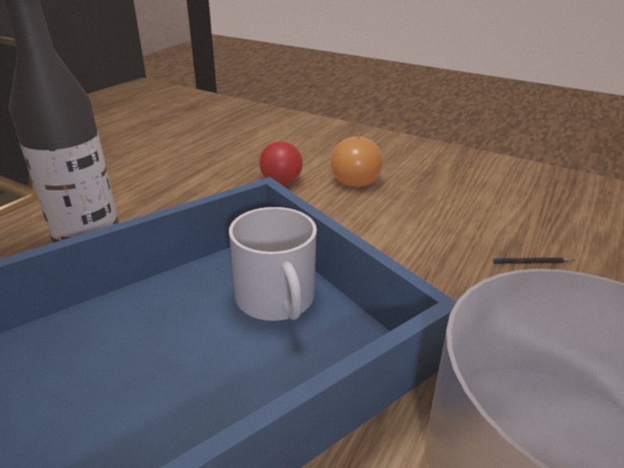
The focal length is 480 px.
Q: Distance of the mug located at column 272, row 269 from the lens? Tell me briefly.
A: About 46.1 centimeters.
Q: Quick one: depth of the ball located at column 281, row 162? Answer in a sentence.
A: The depth is 71.2 centimeters.
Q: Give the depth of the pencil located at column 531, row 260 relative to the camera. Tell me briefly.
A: 59.1 centimeters or so.
